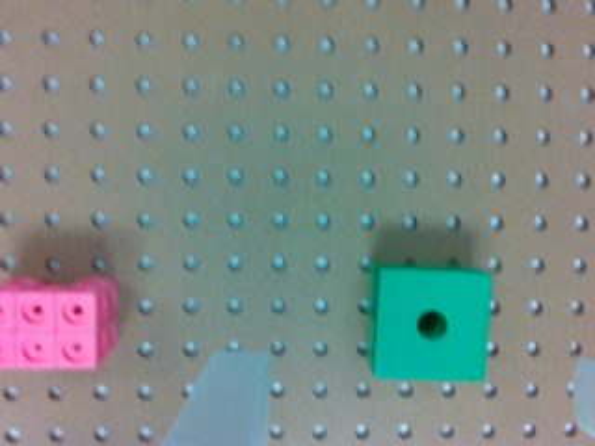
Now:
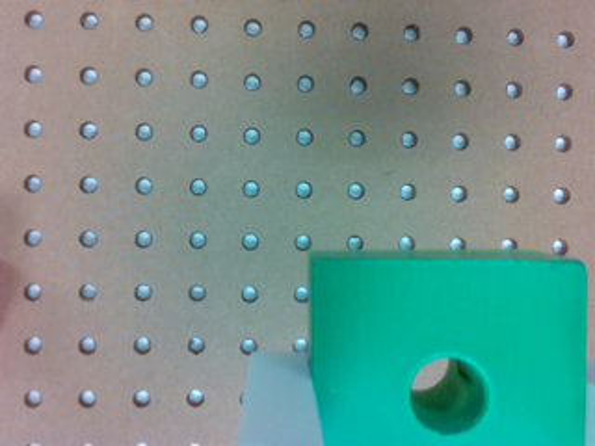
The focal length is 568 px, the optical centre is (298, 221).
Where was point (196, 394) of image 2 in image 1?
[277, 388]
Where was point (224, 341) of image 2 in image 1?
[299, 345]
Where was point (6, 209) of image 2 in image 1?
[124, 240]
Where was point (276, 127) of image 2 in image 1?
[342, 171]
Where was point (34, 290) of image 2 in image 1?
[146, 306]
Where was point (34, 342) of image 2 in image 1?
[146, 347]
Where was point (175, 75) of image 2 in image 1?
[261, 129]
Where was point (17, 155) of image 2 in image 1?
[133, 196]
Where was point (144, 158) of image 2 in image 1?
[235, 198]
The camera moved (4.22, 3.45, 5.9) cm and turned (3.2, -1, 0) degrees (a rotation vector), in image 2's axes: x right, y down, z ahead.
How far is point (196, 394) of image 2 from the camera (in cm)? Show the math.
In image 1: (277, 388)
Lens distortion: small
With the camera's turn undone = (277, 388) rotated by (-3.2, 1, 0) degrees = (287, 423)
Disparity in x = 287 - 196 = 91 px
Pixels from centre = 287 - 298 = -11 px
Depth = (focal length · move right - pixels from centre · move ahead) / disparity = (568 · 4.22 - (-11) · 5.9) / 91 = (2396.96 - (-64.9)) / 91 = 2461.86 / 91 = 27.1 cm
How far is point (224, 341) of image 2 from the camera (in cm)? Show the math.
In image 1: (299, 345)
Lens distortion: small
With the camera's turn undone = (299, 345) rotated by (-3.2, 1, 0) degrees = (309, 379)
Disparity in x = 309 - 224 = 85 px
Pixels from centre = 309 - 298 = 11 px
Depth = (focal length · move right - pixels from centre · move ahead) / disparity = (568 · 4.22 - 11 · 5.9) / 85 = (2396.96 - 64.9) / 85 = 2332.06 / 85 = 27.4 cm
